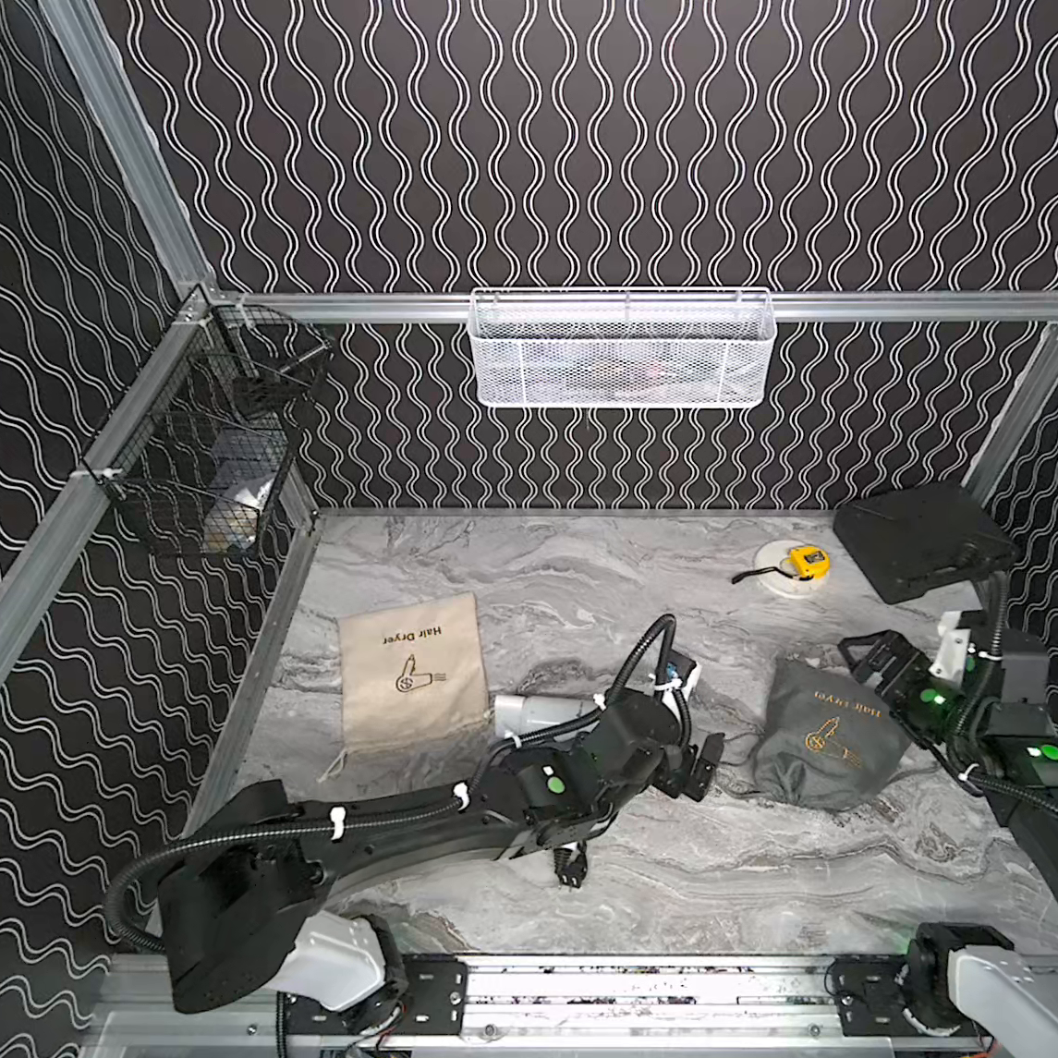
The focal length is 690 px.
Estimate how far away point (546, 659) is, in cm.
104.0
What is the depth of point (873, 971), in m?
0.774
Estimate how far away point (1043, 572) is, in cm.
104.1
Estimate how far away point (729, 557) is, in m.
1.171
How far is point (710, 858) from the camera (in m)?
0.859
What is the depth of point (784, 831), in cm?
87.7
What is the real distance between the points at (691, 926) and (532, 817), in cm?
37.3
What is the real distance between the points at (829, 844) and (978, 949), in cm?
23.2
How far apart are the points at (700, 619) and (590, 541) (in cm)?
24.2
